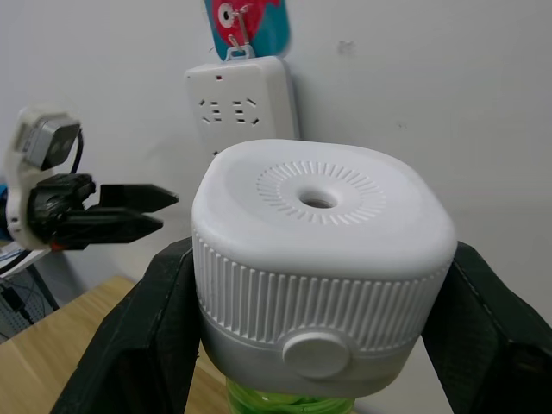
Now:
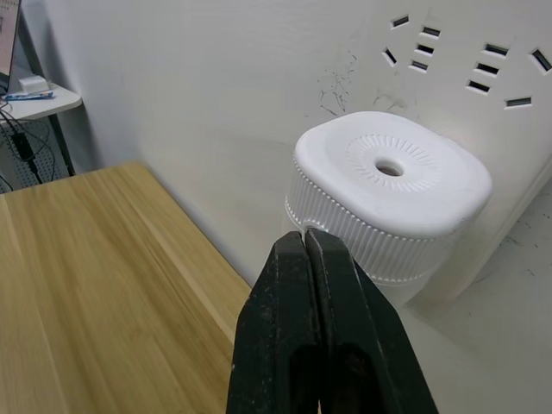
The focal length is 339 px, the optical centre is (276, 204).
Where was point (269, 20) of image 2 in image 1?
[167, 156]
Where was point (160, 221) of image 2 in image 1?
hidden
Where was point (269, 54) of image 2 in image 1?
[175, 175]
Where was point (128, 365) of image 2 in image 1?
out of view
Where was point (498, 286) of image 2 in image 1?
hidden
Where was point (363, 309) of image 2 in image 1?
on the gripper
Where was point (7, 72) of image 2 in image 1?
out of view
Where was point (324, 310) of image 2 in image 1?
on the gripper
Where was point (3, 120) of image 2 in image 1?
out of view
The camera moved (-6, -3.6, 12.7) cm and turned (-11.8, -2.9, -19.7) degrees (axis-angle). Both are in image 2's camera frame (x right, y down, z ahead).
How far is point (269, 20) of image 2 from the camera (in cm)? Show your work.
Match in image 1: (167, 156)
Lens distortion: small
Without the rotation = (167, 156) rotated by (11.8, 2.9, 19.7) degrees = (215, 51)
Shift in x = 215 - 269 = -54 px
Pixels from centre = 215 - 276 = -61 px
Depth = (focal length · move right - pixels from centre · move ahead) / shift = (339 · (-6) - (-61) · 12.7) / (-54) = (-2034 - (-774.7)) / (-54) = -1259.3 / (-54) = 23.3 cm
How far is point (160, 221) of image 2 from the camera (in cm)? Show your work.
Match in image 1: hidden, so can't triangulate
Depth by eye ≈ 45.0 cm
